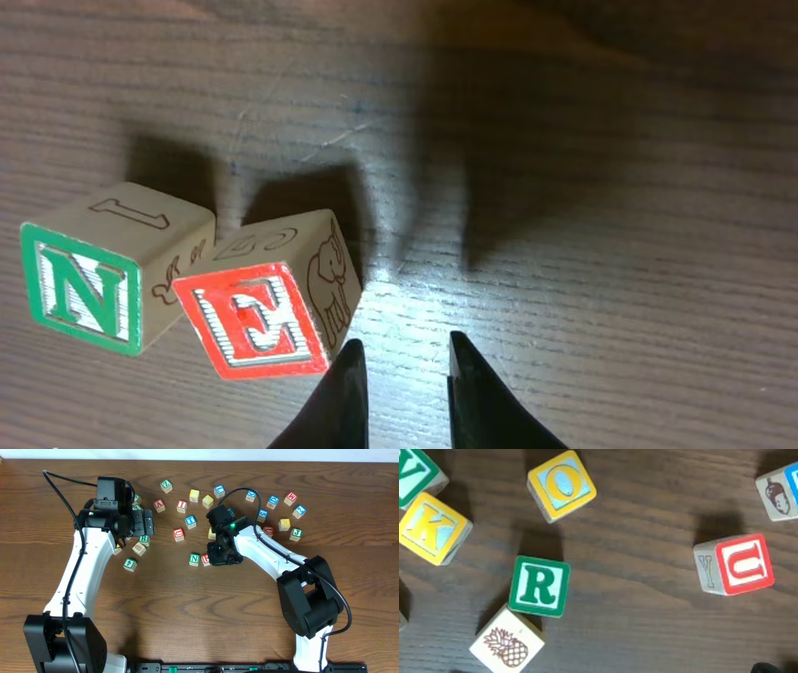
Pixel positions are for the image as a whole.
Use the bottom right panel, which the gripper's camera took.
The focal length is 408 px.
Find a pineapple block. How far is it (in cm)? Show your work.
Position in the image: (508, 646)
Edge pixels: (487, 666), (528, 620)
Size in the image = sqrt((528 - 487)**2 + (666 - 620)**2) = 62 px
Physical size ~ 3.3 cm
Depth = focal length * physical size / size in the image = 408 * 3.3 / 62 = 21.7 cm
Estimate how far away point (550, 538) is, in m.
0.253
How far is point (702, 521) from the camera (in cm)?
25.9
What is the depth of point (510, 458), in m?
0.253
